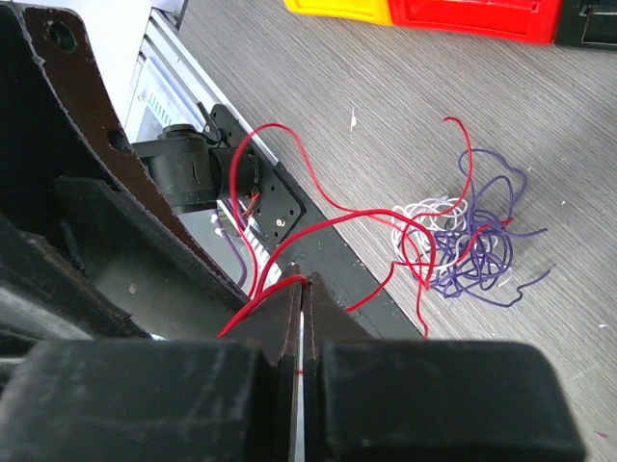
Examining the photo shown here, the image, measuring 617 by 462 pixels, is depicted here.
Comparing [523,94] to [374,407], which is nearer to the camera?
[374,407]

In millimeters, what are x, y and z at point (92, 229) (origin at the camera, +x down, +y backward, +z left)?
(0, -116, 67)

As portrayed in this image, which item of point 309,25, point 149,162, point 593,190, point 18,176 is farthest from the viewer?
point 309,25

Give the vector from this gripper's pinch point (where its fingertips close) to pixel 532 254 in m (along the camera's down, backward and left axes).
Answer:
(0.001, -0.147, -0.179)

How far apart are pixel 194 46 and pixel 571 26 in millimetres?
450

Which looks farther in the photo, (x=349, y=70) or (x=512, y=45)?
(x=349, y=70)

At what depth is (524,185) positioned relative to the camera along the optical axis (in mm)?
291

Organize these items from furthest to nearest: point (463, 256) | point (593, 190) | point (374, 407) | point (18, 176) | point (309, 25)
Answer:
point (309, 25)
point (463, 256)
point (593, 190)
point (18, 176)
point (374, 407)

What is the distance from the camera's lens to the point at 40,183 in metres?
0.11

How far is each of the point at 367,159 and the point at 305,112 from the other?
95mm

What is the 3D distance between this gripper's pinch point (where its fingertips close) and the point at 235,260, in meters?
0.40

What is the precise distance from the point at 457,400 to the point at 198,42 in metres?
0.57

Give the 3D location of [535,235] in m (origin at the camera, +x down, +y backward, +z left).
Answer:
(0.004, -0.293, -0.176)

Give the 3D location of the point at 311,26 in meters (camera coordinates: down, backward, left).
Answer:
(-0.213, -0.390, -0.002)

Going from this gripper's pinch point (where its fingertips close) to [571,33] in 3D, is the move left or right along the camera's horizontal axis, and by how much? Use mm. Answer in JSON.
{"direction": "right", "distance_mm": 163}

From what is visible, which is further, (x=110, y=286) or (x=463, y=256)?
(x=463, y=256)

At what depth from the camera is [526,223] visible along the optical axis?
0.29 metres

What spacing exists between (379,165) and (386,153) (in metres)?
0.01

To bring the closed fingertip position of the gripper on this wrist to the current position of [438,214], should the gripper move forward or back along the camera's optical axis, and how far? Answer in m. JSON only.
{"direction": "forward", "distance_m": 0.182}

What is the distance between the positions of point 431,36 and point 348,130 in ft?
0.37

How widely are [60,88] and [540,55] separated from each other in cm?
30.2

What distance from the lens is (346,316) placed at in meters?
0.10

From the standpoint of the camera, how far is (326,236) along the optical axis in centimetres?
42.5

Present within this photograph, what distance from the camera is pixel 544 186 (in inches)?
11.15

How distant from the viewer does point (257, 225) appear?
1.605 feet

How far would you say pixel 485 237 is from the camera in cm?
31.4

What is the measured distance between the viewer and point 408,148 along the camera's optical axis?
0.35 meters
